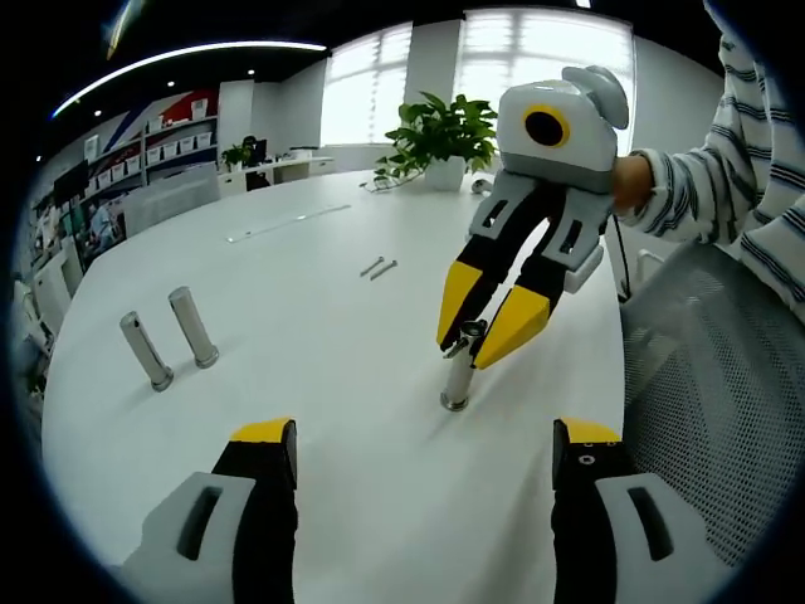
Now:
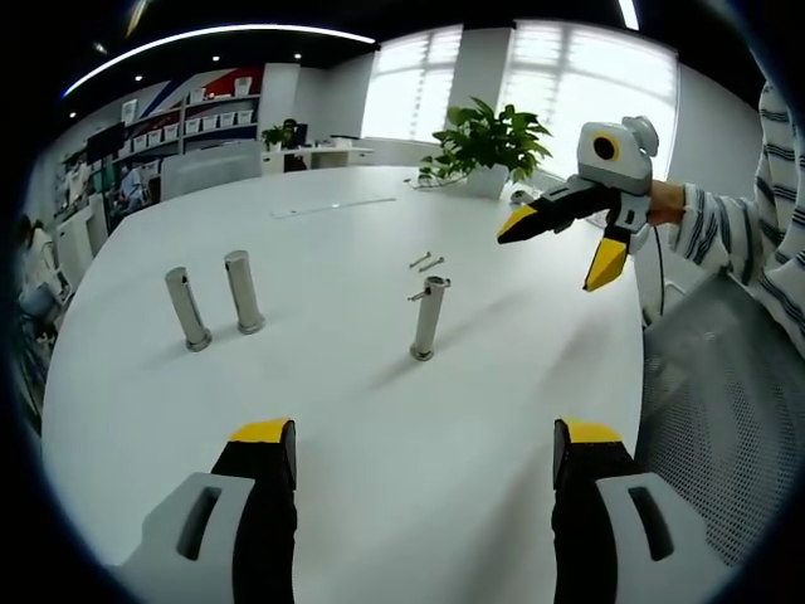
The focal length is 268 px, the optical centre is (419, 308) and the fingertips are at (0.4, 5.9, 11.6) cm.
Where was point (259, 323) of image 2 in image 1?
[213, 355]
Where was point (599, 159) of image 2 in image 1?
[538, 145]
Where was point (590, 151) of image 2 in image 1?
[521, 135]
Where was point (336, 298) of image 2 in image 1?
[287, 320]
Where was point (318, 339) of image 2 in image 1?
[270, 364]
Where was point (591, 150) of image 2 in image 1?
[523, 133]
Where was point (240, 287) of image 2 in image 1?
[188, 323]
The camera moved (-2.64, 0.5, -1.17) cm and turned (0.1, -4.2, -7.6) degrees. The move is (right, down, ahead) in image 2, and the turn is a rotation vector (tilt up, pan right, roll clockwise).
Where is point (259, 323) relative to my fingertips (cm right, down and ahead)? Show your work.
In image 1: (213, 355)
Lens distortion: too large to triangulate
Estimated depth ~ 19.2 cm
Right of the camera ~ -13.3 cm
Down from the camera ~ 1.2 cm
Offset = (right, down, depth) - fingertips = (-13.3, 1.2, 19.2) - (0.4, 5.9, 11.6) = (-13.7, -4.7, 7.6) cm
Between the fingers? no
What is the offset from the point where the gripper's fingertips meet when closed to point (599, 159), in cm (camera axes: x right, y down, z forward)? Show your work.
In image 1: (538, 145)
Lens distortion: too large to triangulate
Estimated depth ~ 17.8 cm
Right of the camera ~ 16.7 cm
Down from the camera ~ -13.9 cm
Offset = (right, down, depth) - fingertips = (16.7, -13.9, 17.8) - (0.4, 5.9, 11.6) = (16.3, -19.8, 6.2) cm
Between the fingers? no
